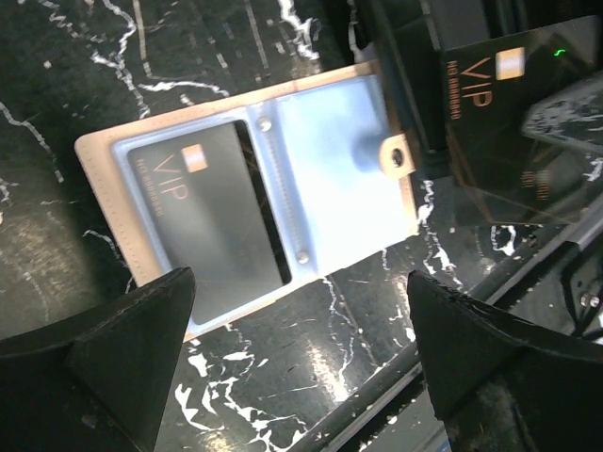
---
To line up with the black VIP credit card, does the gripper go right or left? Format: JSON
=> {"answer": "left"}
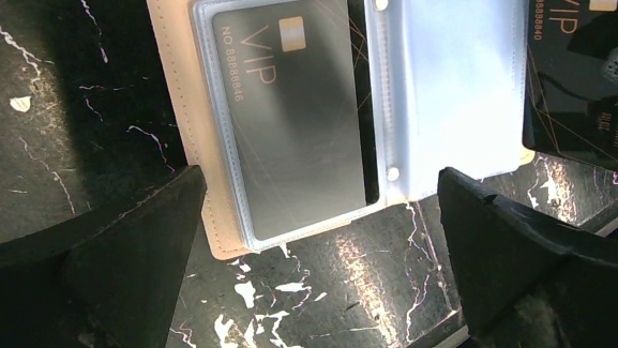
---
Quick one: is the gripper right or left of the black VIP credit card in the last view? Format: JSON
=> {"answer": "left"}
